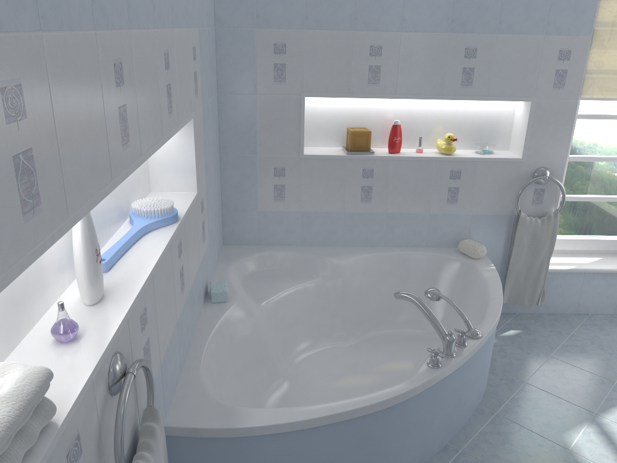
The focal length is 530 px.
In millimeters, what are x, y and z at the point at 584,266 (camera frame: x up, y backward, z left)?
(-215, -3311, -1712)

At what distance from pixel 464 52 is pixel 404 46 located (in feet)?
1.07

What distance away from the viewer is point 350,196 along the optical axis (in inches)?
122

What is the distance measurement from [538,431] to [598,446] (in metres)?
0.24

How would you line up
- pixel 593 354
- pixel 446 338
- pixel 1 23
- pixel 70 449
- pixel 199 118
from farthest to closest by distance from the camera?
pixel 593 354 → pixel 199 118 → pixel 446 338 → pixel 70 449 → pixel 1 23

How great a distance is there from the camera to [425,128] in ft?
10.4

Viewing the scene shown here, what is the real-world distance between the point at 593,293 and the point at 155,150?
2948mm

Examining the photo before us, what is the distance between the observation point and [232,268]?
2.93 meters

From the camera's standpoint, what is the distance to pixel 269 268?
10.2 feet

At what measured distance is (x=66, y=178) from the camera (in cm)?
98

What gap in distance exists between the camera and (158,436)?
1.42m

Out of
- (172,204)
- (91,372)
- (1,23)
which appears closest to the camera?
(1,23)

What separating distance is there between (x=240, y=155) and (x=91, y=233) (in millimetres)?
1750

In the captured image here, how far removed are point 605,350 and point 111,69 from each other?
3.00 m

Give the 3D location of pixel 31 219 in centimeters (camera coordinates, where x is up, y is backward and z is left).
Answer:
(2, -85, 44)

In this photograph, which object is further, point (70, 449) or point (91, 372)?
point (91, 372)

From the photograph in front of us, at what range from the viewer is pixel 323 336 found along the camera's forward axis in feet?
9.79

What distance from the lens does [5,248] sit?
776mm

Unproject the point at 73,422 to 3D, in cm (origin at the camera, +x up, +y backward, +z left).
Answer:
(-37, -103, 45)

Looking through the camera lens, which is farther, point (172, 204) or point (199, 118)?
point (199, 118)

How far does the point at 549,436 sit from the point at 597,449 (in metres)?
0.19

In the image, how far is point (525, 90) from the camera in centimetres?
291

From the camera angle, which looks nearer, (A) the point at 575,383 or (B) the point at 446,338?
(B) the point at 446,338
